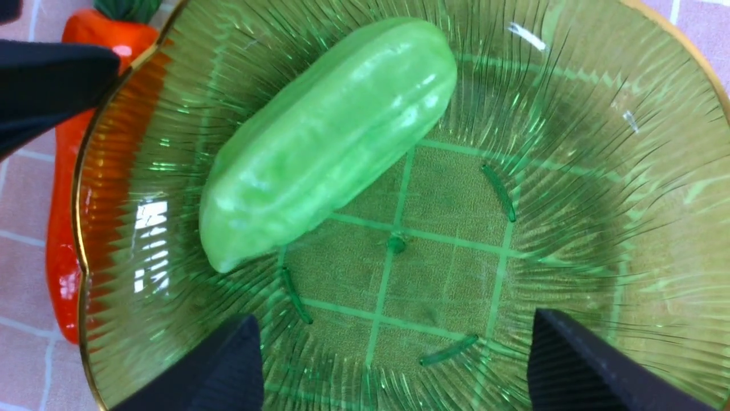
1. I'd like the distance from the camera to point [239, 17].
211 millimeters
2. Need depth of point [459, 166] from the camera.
228 millimeters
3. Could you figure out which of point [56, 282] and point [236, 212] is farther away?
point [56, 282]
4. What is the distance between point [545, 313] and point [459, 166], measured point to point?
126 millimeters
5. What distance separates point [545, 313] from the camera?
110 millimeters
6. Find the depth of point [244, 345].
105 millimeters
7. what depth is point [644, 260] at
211 millimeters
